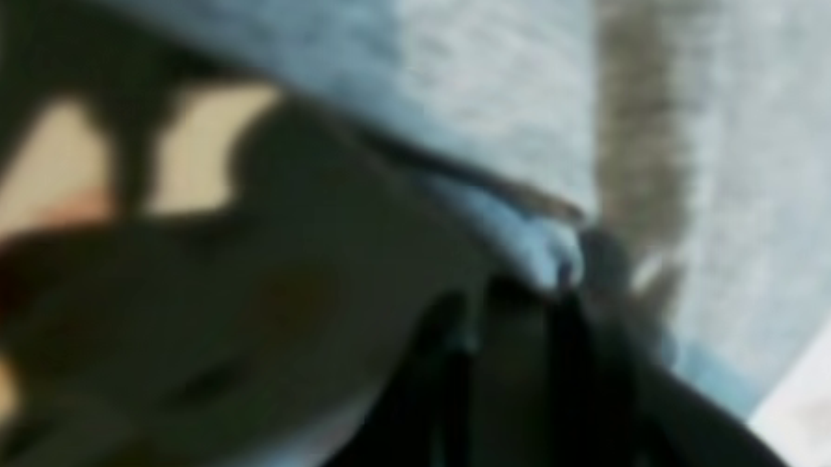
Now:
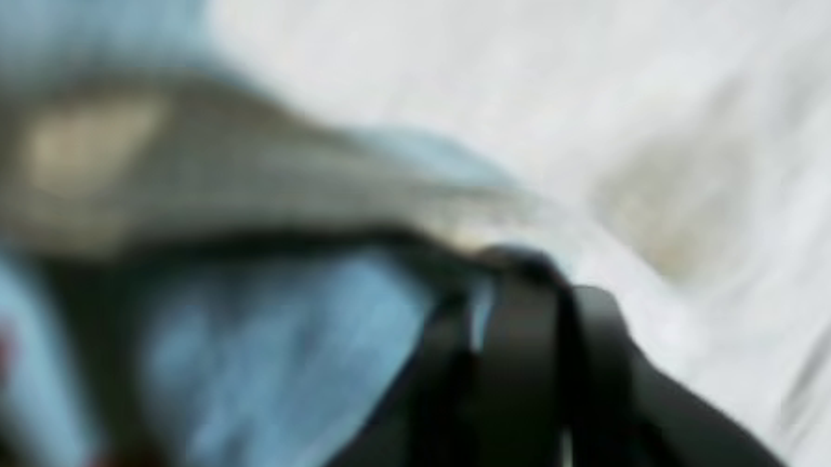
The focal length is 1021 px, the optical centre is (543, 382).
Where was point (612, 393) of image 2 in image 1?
on the gripper
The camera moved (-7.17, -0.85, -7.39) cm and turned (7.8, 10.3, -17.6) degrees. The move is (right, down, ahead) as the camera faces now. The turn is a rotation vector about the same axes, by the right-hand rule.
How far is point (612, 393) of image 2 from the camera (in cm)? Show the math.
Same point in image 1: it moves with the camera, so can't triangulate
Estimated depth ≈ 9.5 cm
